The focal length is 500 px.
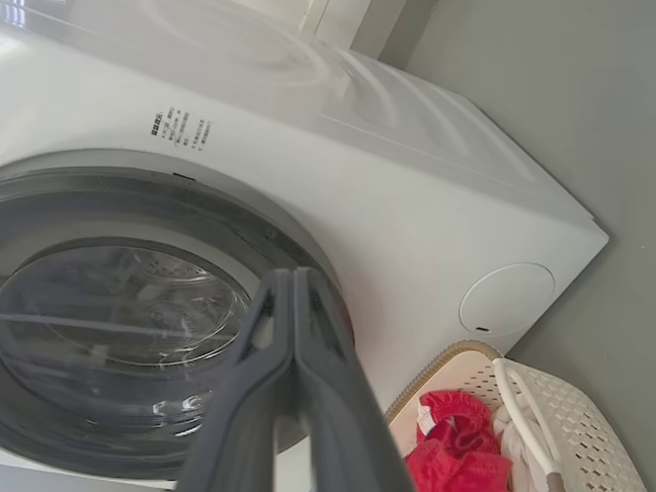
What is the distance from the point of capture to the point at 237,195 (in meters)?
0.383

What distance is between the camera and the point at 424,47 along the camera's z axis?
1004 millimetres

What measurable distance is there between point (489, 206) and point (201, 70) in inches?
10.92

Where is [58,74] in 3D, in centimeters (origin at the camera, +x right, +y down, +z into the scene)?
(-19.4, -12.3, 33.0)

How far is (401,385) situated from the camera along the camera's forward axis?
0.614 meters

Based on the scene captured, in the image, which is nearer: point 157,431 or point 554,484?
point 554,484

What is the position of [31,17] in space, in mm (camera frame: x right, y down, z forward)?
(-217, -167, 329)

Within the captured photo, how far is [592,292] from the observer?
1.789ft

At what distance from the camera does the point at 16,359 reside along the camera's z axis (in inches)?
20.14

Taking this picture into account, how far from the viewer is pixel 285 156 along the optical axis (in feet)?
1.308

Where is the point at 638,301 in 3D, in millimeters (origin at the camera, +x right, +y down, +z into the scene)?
(288, 50, 499)

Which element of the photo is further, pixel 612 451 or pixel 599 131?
pixel 599 131

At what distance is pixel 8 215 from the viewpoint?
0.357 metres

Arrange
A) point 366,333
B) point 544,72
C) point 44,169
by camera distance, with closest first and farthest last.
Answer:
point 44,169, point 366,333, point 544,72

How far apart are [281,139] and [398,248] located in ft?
0.531

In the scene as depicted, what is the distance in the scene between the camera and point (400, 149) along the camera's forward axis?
0.445 m

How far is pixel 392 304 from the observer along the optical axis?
52.8 cm

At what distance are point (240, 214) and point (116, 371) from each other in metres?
0.307

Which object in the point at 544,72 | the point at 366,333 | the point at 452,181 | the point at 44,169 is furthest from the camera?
the point at 544,72

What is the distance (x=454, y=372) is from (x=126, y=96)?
0.415 meters

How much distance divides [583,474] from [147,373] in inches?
17.14

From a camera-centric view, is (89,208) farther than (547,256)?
No

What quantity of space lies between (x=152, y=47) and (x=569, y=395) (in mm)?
440
